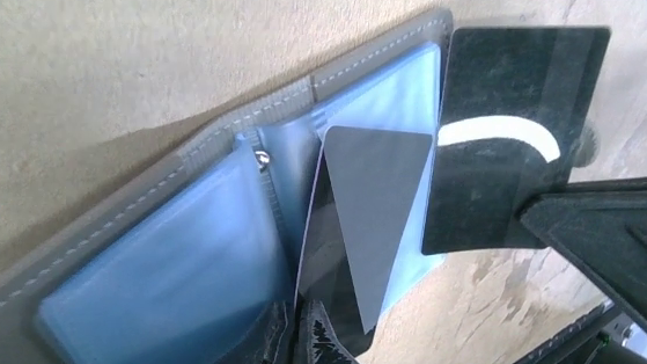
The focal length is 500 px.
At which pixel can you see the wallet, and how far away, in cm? (138, 293), 11.6 cm
